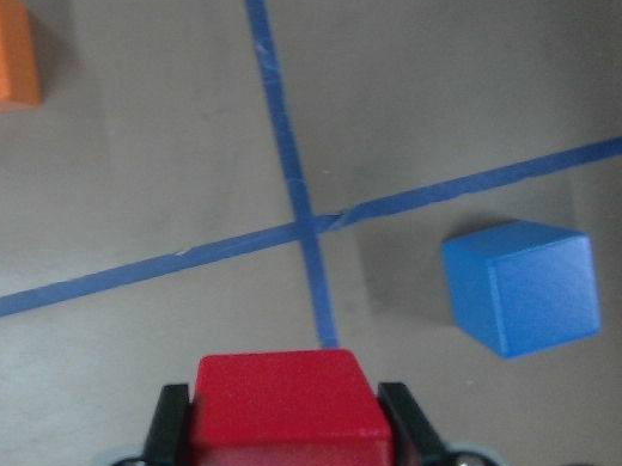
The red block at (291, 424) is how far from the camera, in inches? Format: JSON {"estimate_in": 5.4}
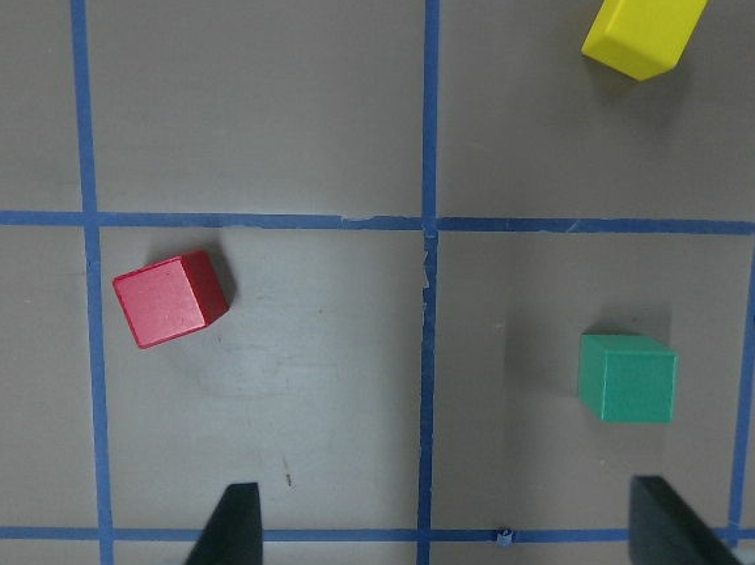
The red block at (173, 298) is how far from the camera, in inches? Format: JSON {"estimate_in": 15.0}
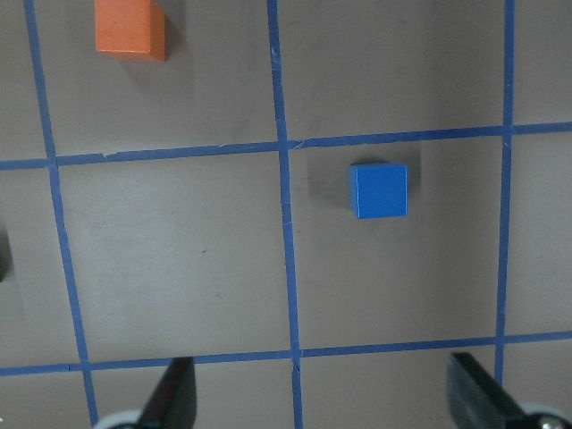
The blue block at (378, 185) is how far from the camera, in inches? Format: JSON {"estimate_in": 15.6}
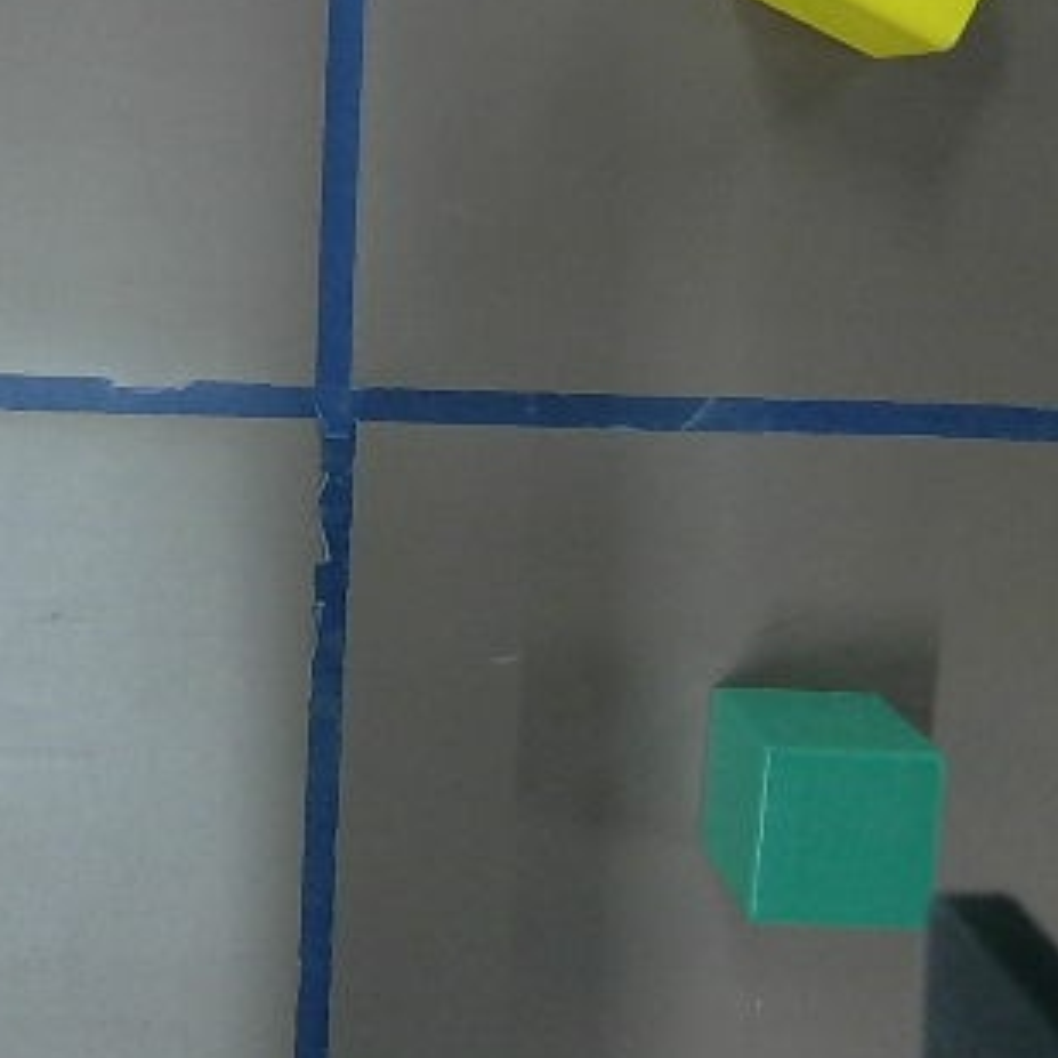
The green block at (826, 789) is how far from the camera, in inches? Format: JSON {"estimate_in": 16.4}
